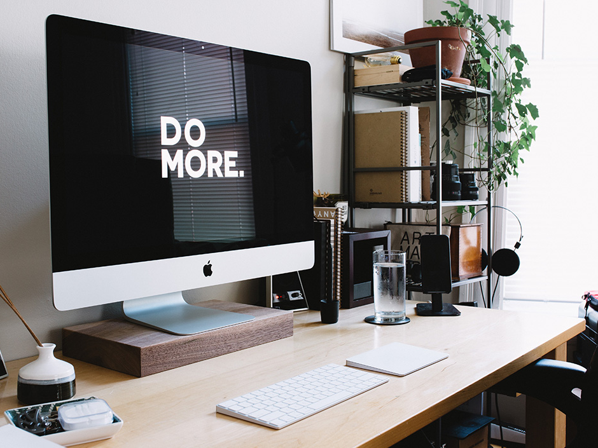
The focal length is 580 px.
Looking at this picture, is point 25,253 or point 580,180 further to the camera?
point 580,180

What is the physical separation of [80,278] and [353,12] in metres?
1.52

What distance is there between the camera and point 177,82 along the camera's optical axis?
48.5 inches

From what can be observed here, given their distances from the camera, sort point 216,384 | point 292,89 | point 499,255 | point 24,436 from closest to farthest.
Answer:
1. point 24,436
2. point 216,384
3. point 292,89
4. point 499,255

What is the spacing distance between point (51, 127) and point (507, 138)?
2.06 m

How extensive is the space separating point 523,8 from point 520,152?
2.05 feet

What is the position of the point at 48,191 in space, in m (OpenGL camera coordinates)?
(-0.54, 0.07, -1.25)

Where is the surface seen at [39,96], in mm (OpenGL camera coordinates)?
(-551, 272, -1222)

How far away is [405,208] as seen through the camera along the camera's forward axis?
2.30m

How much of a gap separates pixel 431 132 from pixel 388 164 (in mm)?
533

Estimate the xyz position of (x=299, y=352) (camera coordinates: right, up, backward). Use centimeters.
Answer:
(0, -28, -126)

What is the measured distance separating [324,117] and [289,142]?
1.83 feet

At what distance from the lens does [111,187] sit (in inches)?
43.5

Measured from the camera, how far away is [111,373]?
1108mm

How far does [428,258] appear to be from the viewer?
168 centimetres

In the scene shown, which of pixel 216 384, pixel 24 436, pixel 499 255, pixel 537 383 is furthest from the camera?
pixel 499 255

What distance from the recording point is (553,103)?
99.3 inches

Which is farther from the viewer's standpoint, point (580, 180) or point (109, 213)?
point (580, 180)

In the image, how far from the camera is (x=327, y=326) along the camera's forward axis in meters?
1.52

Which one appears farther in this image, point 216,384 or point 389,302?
point 389,302

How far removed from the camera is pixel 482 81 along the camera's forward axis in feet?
8.08

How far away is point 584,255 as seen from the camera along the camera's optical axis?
2493 mm

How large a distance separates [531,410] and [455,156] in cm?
136
